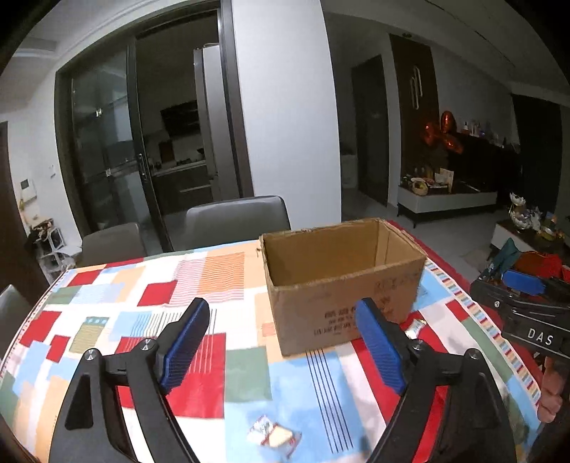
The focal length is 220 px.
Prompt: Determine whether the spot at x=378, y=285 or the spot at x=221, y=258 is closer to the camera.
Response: spot at x=378, y=285

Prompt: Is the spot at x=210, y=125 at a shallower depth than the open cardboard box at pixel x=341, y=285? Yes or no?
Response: No

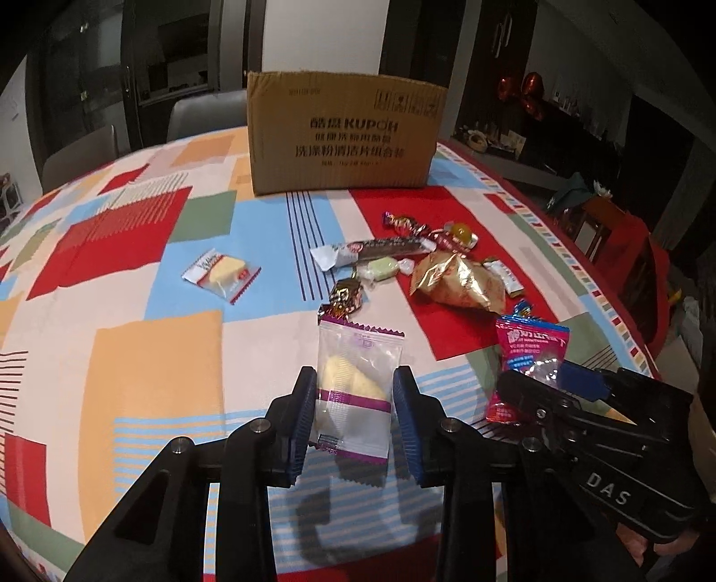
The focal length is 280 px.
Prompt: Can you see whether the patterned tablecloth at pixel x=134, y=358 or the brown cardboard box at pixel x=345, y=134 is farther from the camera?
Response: brown cardboard box

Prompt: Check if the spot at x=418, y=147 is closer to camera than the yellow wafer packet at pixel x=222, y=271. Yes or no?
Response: No

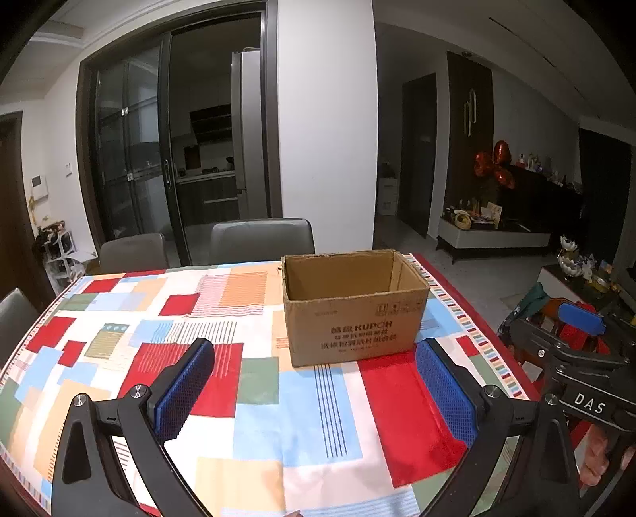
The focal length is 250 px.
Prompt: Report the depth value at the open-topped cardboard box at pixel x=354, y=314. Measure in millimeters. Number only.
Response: 363

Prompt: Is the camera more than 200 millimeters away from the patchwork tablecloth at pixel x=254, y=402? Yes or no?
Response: Yes

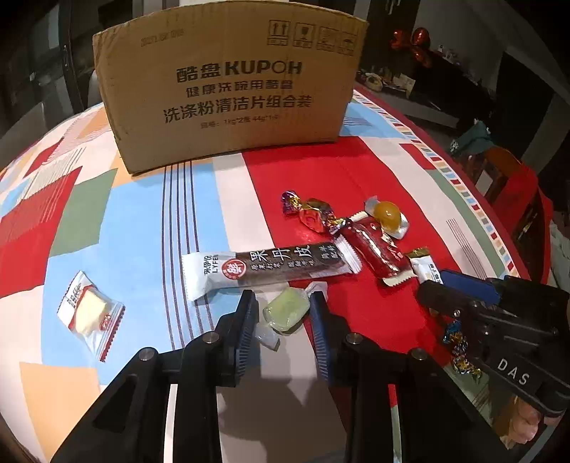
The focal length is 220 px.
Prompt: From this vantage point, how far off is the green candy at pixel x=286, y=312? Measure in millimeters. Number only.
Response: 118

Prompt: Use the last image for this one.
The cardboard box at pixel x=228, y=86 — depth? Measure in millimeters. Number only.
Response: 141

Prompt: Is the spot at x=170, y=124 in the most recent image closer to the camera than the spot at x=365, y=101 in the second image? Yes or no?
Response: Yes

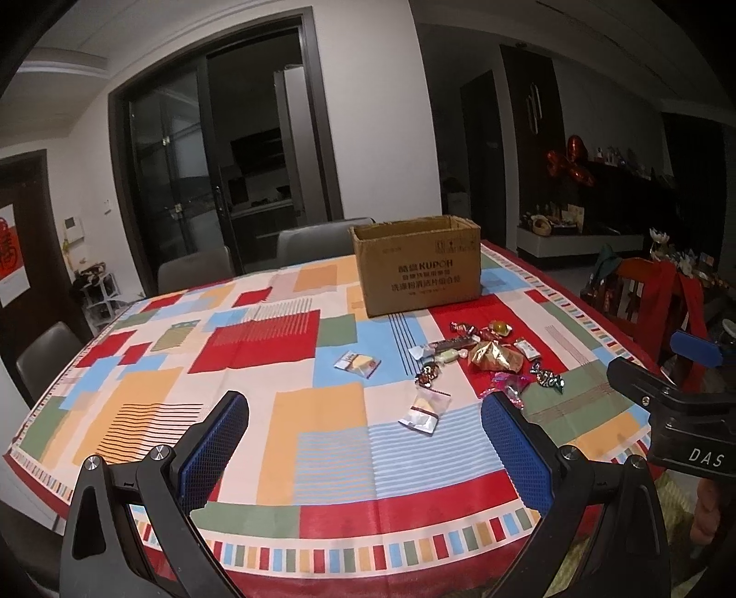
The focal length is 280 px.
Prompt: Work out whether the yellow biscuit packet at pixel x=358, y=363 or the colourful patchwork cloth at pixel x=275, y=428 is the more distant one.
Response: yellow biscuit packet

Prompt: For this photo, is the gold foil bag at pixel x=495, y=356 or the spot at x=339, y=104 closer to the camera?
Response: gold foil bag at pixel x=495, y=356

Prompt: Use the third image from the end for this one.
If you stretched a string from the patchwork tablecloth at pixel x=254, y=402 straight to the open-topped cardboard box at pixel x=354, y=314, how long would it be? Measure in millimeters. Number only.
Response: 216

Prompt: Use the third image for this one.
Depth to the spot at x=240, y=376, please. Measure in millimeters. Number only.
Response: 396

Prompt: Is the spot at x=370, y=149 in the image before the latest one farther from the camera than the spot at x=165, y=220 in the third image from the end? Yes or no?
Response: No

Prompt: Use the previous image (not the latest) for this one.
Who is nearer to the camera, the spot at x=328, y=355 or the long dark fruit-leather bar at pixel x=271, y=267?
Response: spot at x=328, y=355

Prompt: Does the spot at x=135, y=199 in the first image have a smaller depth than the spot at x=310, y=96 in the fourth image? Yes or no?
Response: No

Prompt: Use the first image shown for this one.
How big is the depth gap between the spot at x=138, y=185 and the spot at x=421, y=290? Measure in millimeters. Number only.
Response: 938

